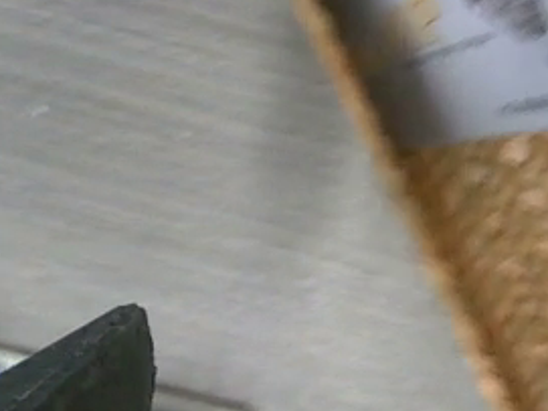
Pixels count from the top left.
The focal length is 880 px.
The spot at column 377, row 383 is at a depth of 27.9 centimeters.
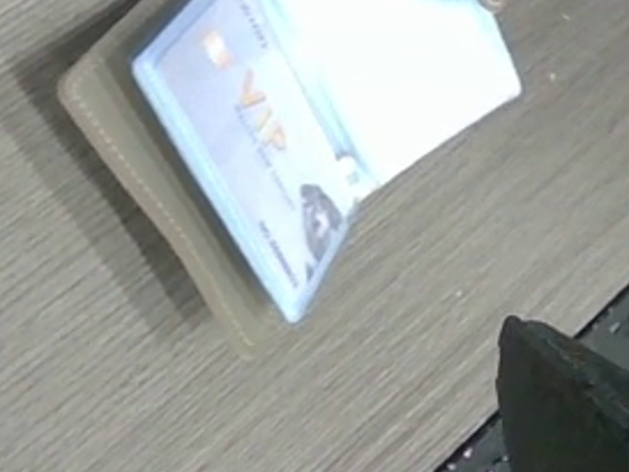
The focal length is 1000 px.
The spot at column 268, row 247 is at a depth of 29.4 centimeters.
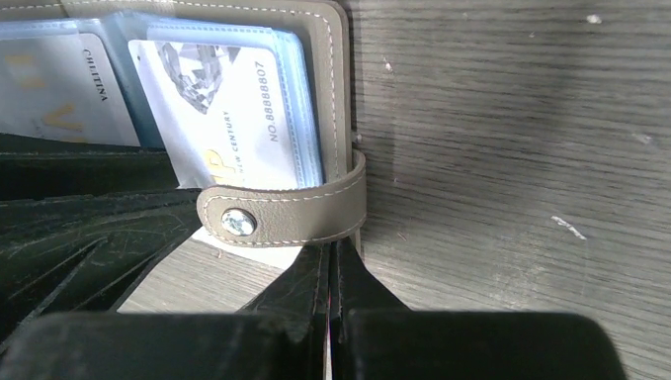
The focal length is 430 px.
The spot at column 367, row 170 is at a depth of 13.1 centimeters.
